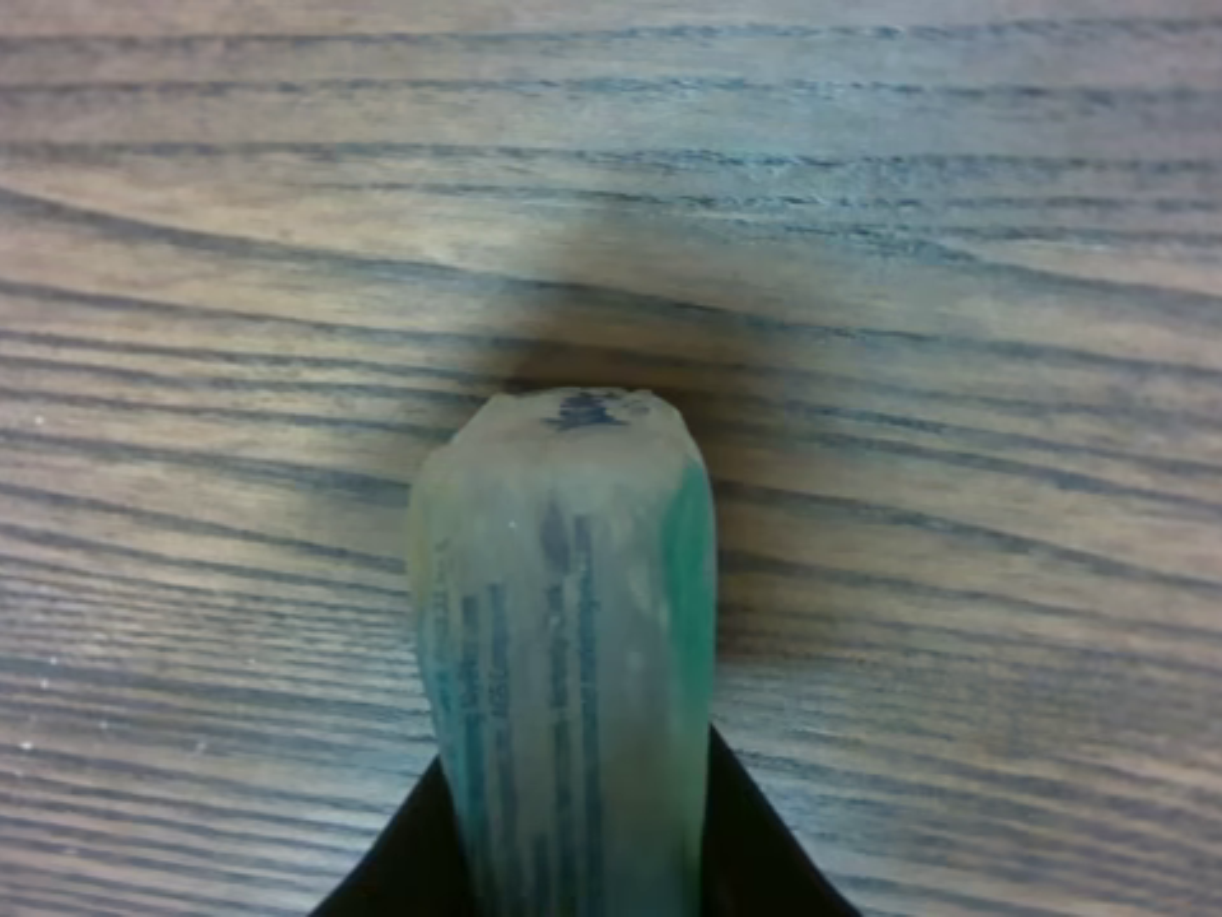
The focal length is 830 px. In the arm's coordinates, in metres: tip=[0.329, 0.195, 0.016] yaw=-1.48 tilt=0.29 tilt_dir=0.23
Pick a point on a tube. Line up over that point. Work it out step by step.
Tube: at (563, 638)
Spot straight below the gripper: (611, 756)
Gap right in the picture ≈ -0.003 m
Gap up in the picture ≈ 0.023 m
Picture right, in the arm's axes = (cos(yaw), sin(yaw)) = (cos(-1.48), sin(-1.48)) = (0.091, -0.996)
Picture up, in the arm's axes = (-sin(yaw), cos(yaw)) = (0.996, 0.091)
Move = gap right * picture right + gap up * picture up = -0.003 * (0.091, -0.996) + 0.023 * (0.996, 0.091) = (0.023, 0.005) m
Goal = tip + move = (0.329, 0.195) + (0.023, 0.005) = (0.352, 0.200) m
Distance to move = sqrt(0.023^2 + 0.005^2) = 0.024 m
Lined up before moving (within 0.02 m)? 0.024 >= 0.02, so no
